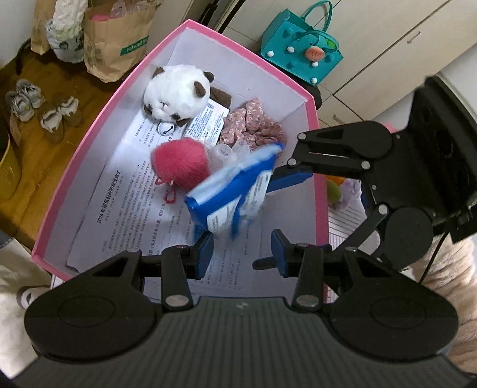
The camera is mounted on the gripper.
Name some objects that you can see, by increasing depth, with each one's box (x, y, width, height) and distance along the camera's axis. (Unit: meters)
1. printed paper sheet: [67, 112, 194, 189], 0.194 m
2. white panda plush: [143, 64, 71, 63], 0.207 m
3. pink fluffy pompom: [152, 138, 58, 52], 0.217 m
4. pink white box: [32, 20, 296, 260], 0.220 m
5. brown paper bag: [84, 2, 72, 80], 0.620 m
6. teal handbag: [261, 0, 82, 85], 0.680 m

